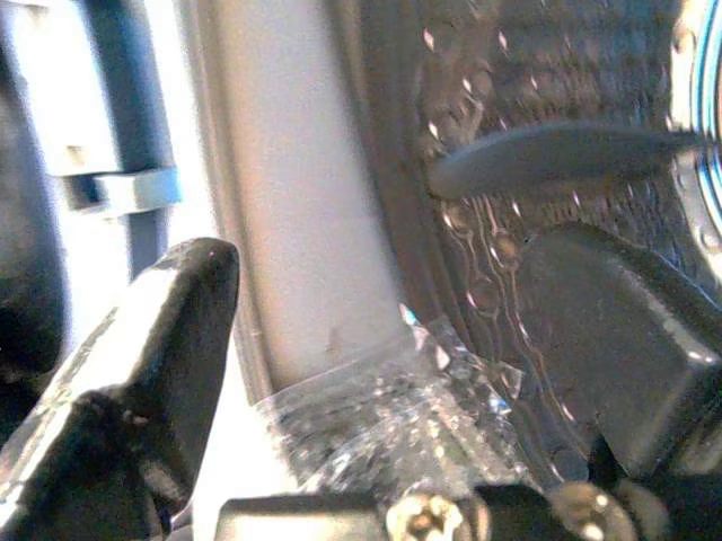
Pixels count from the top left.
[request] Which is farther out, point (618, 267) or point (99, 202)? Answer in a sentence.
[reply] Of point (618, 267) and point (99, 202), the more distant from the viewpoint is point (99, 202).
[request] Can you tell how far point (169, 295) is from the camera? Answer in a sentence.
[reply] The depth of point (169, 295) is 6.7 cm.
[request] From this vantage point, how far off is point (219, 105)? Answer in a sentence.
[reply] The camera sees point (219, 105) at a depth of 22.7 cm.
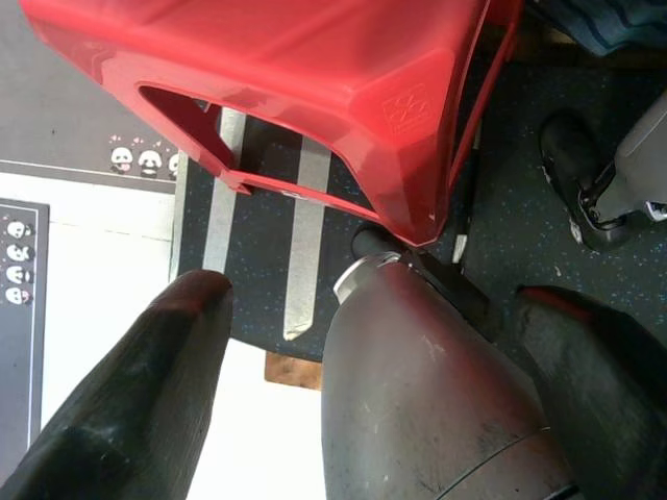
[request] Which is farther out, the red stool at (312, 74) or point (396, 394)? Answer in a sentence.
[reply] Of the red stool at (312, 74) and point (396, 394), the more distant from the viewpoint is the red stool at (312, 74).
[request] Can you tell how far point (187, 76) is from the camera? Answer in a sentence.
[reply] The depth of point (187, 76) is 23.1 cm.
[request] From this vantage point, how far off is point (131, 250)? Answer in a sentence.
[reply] The camera sees point (131, 250) at a depth of 73.3 cm.
